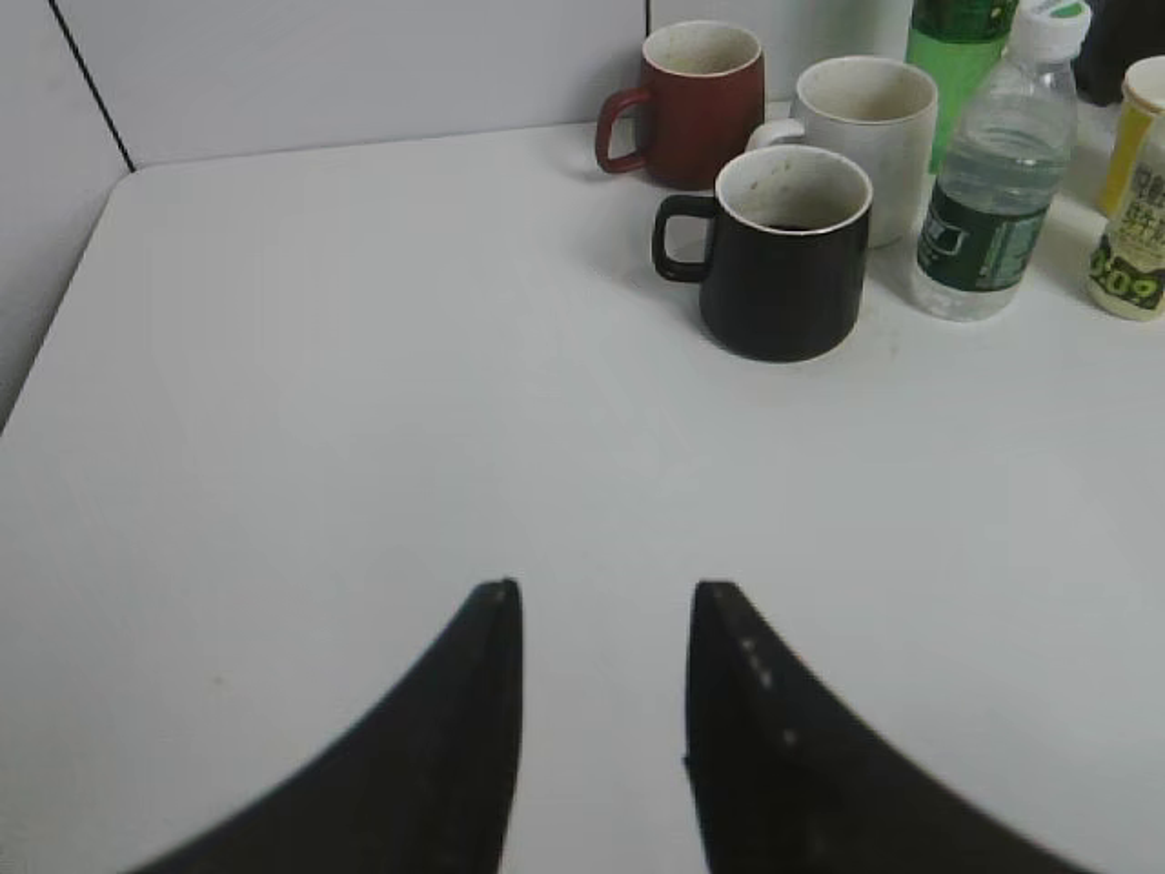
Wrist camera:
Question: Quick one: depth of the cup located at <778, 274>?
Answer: 45.5 cm

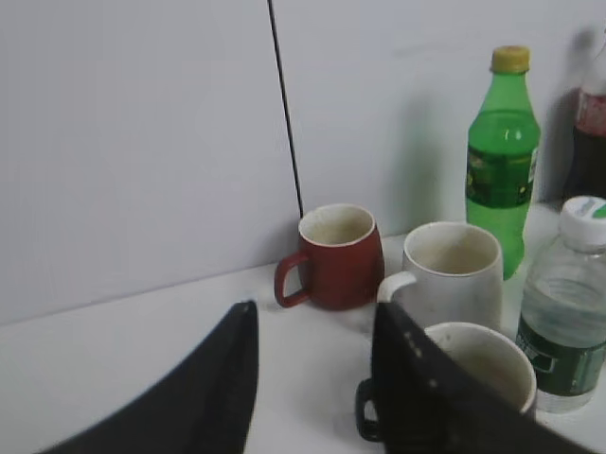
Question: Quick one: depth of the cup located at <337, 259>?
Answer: 44.2 cm

